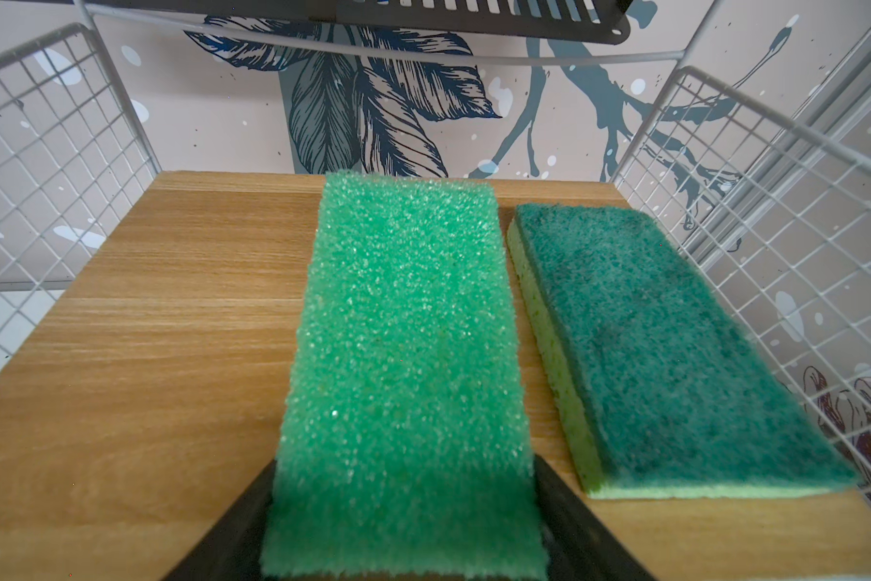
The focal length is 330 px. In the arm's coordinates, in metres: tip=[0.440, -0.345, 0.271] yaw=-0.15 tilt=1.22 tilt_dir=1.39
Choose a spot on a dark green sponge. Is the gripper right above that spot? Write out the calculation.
Dark green sponge: at (670, 342)
Where the gripper would land: (398, 482)
Offset right in the picture ≈ 0.093 m
Offset up in the picture ≈ 0.035 m
Picture right, in the arm's axes = (cos(yaw), sin(yaw)) = (cos(-0.15), sin(-0.15)) = (0.989, -0.149)
Picture up, in the arm's axes = (-sin(yaw), cos(yaw)) = (0.149, 0.989)
Move = offset right × picture right + offset up × picture up = 0.093 × (0.989, -0.149) + 0.035 × (0.149, 0.989) = (0.097, 0.021) m
Target = tip + move = (0.440, -0.345) + (0.097, 0.021) = (0.537, -0.324) m
Distance to move = √(0.097² + 0.021²) = 0.099 m
Lined up (within 0.02 m)? 0.099 ≥ 0.02, so no
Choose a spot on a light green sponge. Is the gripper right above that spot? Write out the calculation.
Light green sponge: at (404, 352)
Where the gripper would land: (398, 482)
Offset right in the picture ≈ -0.001 m
Offset up in the picture ≈ 0.023 m
Picture right, in the arm's axes = (cos(yaw), sin(yaw)) = (cos(-0.15), sin(-0.15)) = (0.989, -0.149)
Picture up, in the arm's axes = (-sin(yaw), cos(yaw)) = (0.149, 0.989)
Move = offset right × picture right + offset up × picture up = -0.001 × (0.989, -0.149) + 0.023 × (0.149, 0.989) = (0.002, 0.023) m
Target = tip + move = (0.440, -0.345) + (0.002, 0.023) = (0.442, -0.322) m
Distance to move = √(0.002² + 0.023²) = 0.023 m
Lined up (within 0.02 m)? 0.023 ≥ 0.02, so no
